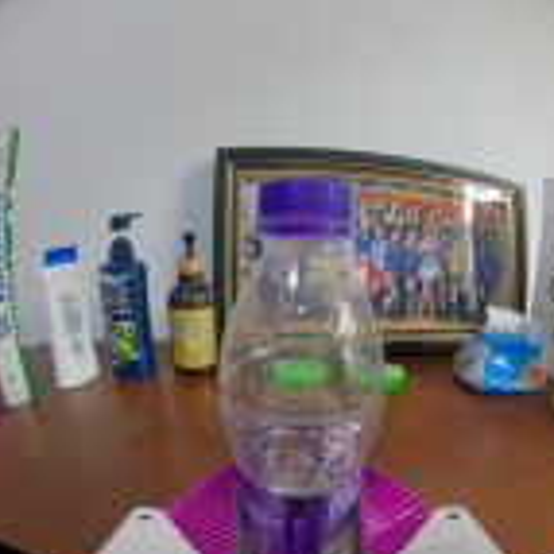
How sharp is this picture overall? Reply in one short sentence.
The picture is rather soft and blurry, so fine details and small print are hard to make out.
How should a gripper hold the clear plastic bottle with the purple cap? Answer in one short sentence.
Grip it gently around the body, since thin plastic can crumple if squeezed too hard.
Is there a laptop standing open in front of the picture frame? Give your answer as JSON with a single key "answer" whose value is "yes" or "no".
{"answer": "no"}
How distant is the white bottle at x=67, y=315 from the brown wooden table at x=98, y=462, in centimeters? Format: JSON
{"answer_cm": 23.0}
